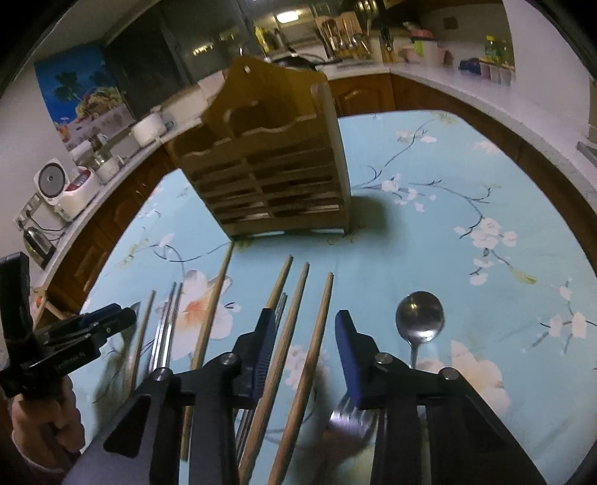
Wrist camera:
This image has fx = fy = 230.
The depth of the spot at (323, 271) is 199mm.
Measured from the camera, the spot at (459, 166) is 241mm away.
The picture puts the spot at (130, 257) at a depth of 333mm.
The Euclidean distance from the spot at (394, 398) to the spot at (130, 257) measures 444mm.
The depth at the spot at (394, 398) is 59mm.
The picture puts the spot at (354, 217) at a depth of 231mm.
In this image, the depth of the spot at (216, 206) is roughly 226mm.
